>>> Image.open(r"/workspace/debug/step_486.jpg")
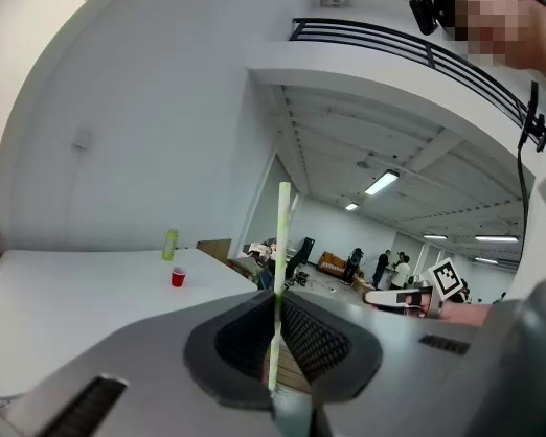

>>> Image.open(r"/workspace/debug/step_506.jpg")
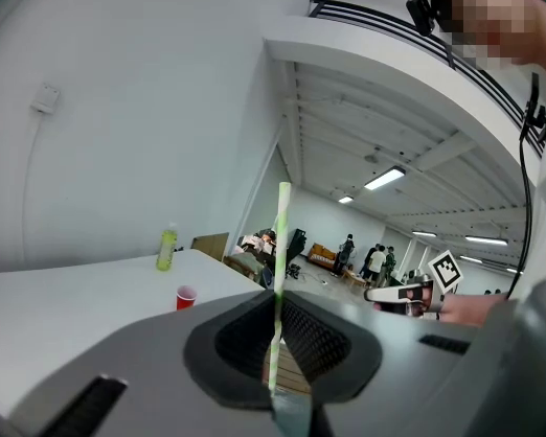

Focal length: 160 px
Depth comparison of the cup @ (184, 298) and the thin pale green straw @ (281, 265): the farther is the cup.
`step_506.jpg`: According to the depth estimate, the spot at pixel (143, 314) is 1.2 ft from the camera.
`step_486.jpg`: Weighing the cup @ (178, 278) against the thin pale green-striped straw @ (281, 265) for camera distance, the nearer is the thin pale green-striped straw.
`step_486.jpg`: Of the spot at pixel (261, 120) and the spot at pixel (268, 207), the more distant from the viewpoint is the spot at pixel (268, 207).
